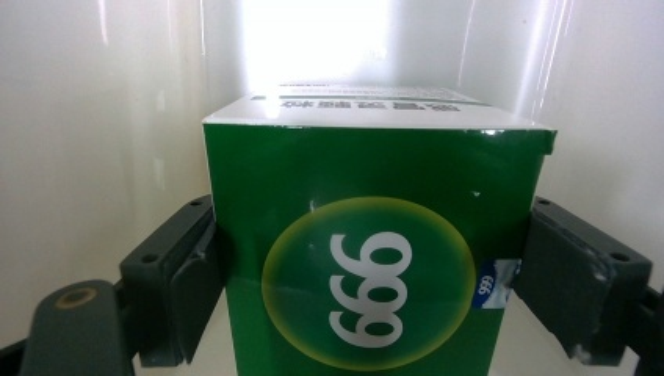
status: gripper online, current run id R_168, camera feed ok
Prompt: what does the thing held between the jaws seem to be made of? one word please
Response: cardboard

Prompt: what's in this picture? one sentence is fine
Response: a robot gripper has its two dark jaws on either side of a green and white box with numbers printed on the front, in a pale, brightly lit space.

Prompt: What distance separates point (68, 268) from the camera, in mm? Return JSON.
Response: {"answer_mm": 163}

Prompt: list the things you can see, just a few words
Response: a green and white box, two dark gripper jaws

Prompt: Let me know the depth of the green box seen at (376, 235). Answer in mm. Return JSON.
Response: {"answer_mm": 77}

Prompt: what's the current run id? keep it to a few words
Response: it's R_168

